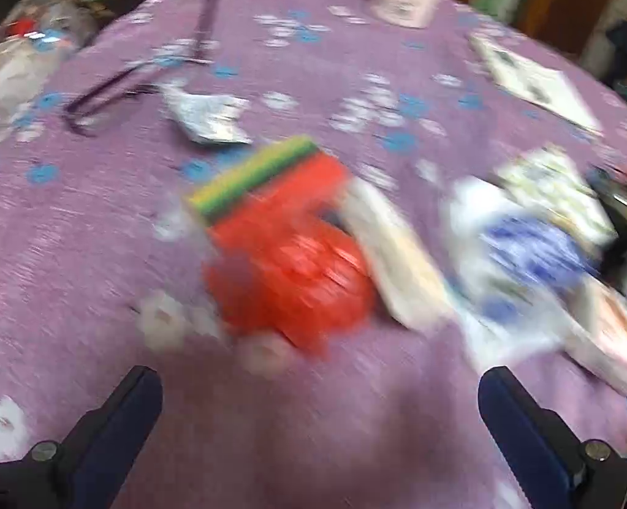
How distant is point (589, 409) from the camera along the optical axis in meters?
0.156

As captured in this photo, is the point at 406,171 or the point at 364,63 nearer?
the point at 406,171

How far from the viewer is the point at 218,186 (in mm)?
185

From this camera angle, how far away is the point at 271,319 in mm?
145

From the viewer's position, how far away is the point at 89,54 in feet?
0.876

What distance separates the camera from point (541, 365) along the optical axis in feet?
0.556

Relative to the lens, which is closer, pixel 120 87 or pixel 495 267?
pixel 495 267

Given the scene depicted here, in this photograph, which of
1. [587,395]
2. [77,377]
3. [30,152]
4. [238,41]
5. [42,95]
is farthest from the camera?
[238,41]

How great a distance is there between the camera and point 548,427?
71 millimetres

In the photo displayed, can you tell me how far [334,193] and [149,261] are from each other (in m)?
0.098

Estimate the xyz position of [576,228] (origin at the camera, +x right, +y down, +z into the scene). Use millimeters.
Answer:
(156, -16, 185)

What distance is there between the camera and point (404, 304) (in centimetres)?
13.9

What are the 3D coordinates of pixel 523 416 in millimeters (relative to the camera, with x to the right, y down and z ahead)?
(53, 41, 78)

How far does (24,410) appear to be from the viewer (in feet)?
0.377

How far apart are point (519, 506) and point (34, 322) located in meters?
0.239

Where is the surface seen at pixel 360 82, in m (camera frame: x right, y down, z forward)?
(0.041, -0.153, 0.309)

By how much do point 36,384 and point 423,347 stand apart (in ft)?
0.580

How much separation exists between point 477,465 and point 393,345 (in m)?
0.069

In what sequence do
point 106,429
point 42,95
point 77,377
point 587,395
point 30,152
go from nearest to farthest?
point 106,429, point 77,377, point 587,395, point 30,152, point 42,95

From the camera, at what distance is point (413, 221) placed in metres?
0.215

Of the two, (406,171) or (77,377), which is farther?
(406,171)

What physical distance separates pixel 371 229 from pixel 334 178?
5.2 cm
